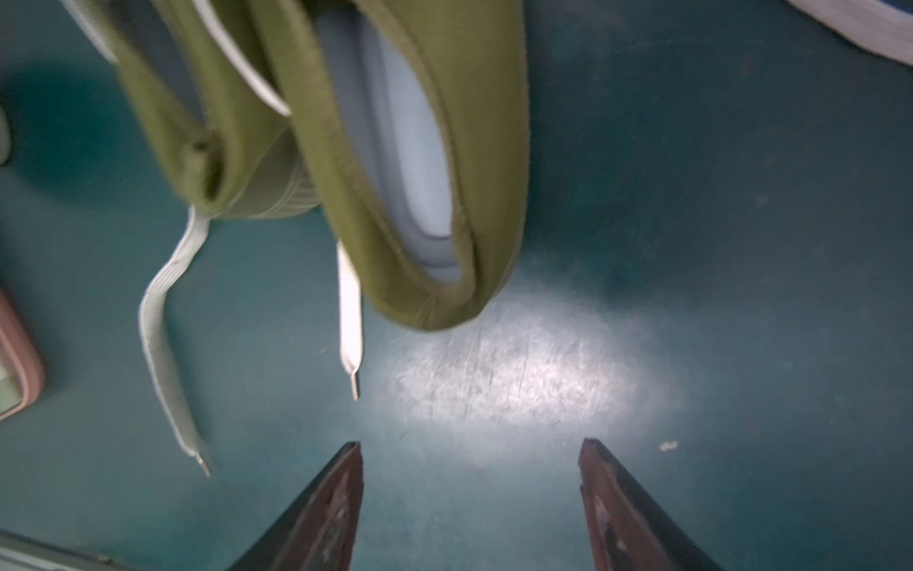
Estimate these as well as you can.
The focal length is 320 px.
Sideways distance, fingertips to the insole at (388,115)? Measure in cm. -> 2.7 cm left
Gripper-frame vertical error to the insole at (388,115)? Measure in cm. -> 8.6 cm up
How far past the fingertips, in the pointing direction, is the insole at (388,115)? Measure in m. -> 0.063 m
